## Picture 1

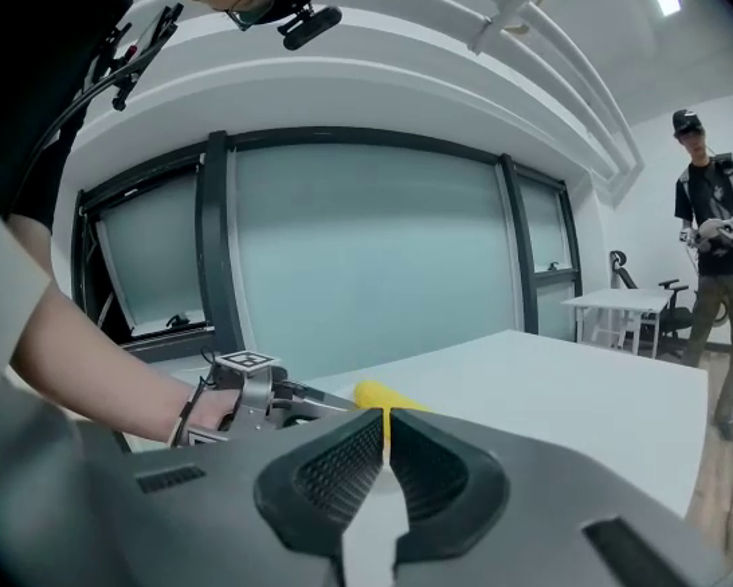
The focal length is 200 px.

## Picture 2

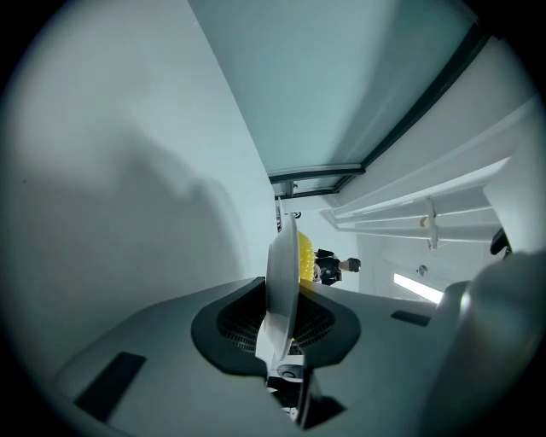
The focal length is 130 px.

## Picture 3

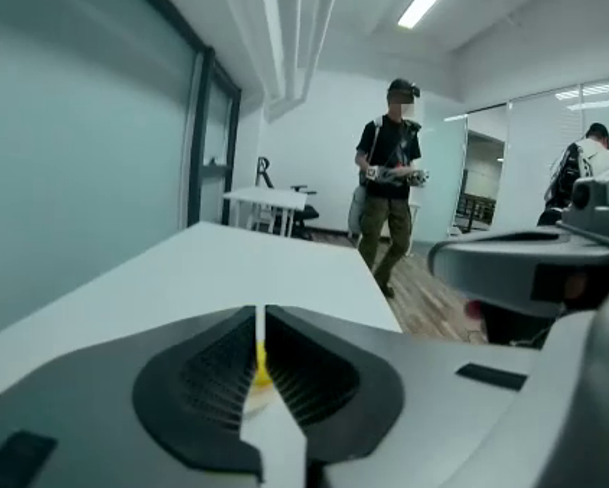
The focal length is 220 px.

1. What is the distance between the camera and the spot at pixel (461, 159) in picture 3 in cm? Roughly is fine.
The camera depth at the spot at pixel (461, 159) in picture 3 is 308 cm.
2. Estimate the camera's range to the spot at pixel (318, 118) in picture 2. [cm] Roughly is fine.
The spot at pixel (318, 118) in picture 2 has a depth from the camera of 60 cm.
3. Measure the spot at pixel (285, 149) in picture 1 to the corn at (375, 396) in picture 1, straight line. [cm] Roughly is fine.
Measured in 3D, the distance from the spot at pixel (285, 149) in picture 1 to the corn at (375, 396) in picture 1 is 102 cm.
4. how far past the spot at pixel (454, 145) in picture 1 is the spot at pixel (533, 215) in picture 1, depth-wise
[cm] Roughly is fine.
Along the optical axis, the spot at pixel (533, 215) in picture 1 is offset behind the spot at pixel (454, 145) in picture 1 by 22 cm.
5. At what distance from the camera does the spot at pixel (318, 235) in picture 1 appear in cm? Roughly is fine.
The camera sees the spot at pixel (318, 235) in picture 1 at a depth of 82 cm.
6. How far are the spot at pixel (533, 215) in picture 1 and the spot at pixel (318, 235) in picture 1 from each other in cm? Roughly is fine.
The distance of the spot at pixel (533, 215) in picture 1 from the spot at pixel (318, 235) in picture 1 is about 146 cm.
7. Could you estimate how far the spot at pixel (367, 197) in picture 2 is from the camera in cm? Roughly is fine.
Along the camera's viewing axis, the spot at pixel (367, 197) in picture 2 is 146 cm out.
